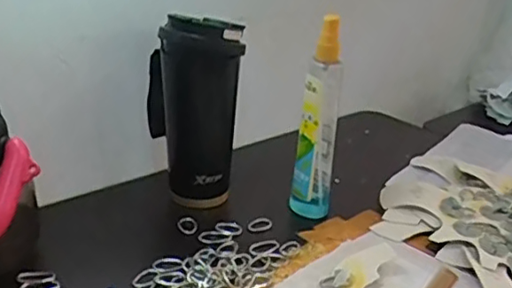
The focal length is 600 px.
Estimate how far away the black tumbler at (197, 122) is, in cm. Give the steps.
Endpoints: (205, 17), (183, 205)
Real size ~ 20.4 cm
Size in the image = sqrt((205 - 183)**2 + (205 - 17)**2) = 189 px
Depth = focal length * real size / size in the image = 600 * 20.4 / 189 = 64.8 cm
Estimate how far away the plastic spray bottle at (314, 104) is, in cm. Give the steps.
Endpoints: (328, 14), (307, 219)
Real size ~ 21.7 cm
Size in the image = sqrt((328 - 307)**2 + (219 - 14)**2) = 206 px
Depth = focal length * real size / size in the image = 600 * 21.7 / 206 = 63.2 cm
